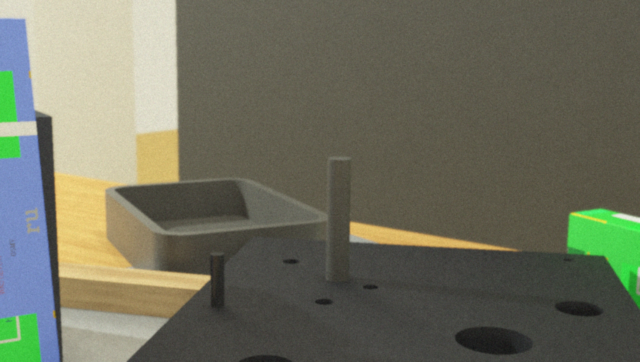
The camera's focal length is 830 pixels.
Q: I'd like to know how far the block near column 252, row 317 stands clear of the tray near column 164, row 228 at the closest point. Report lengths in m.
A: 0.009 m
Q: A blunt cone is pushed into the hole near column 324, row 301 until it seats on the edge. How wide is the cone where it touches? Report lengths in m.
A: 0.009 m
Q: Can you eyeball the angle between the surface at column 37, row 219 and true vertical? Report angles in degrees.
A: 14 deg
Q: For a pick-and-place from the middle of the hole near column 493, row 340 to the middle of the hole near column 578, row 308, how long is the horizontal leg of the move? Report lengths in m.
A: 0.065 m
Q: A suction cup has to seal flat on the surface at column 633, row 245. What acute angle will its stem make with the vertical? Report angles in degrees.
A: 90 deg
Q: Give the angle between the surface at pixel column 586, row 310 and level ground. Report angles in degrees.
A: 90 deg
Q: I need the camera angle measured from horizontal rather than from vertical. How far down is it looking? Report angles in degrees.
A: 10 deg
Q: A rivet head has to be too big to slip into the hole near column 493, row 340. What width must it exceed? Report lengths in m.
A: 0.033 m
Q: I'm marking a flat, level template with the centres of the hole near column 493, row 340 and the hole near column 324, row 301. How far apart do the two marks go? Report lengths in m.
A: 0.086 m
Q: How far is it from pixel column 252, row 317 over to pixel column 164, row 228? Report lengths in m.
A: 0.304 m
